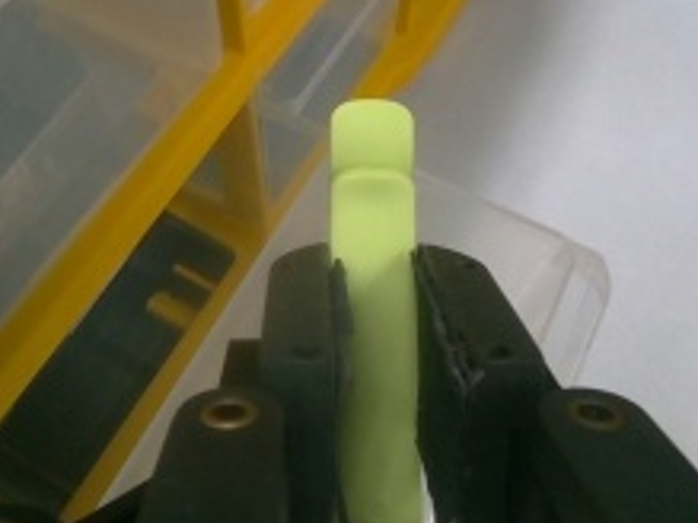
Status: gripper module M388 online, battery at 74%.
Of the spot at (90, 438) and the spot at (113, 106), which is a longer way from the camera? Tell me briefly.
My answer is the spot at (90, 438).
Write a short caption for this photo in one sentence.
A dark gripper holds a yellow-green object near a clear plastic container and a yellow-framed structure.
What's the z-distance of the point at pixel (374, 358) from the camera? Tell me briefly.
Close to 9.1 cm.
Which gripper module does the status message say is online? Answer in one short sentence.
The gripper module online is M388.
Tell me the distance from the viewpoint to the spot at (87, 68). Tell me briefly.
That's 13.1 cm.
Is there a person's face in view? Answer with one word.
No
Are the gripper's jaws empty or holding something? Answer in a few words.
Holding something
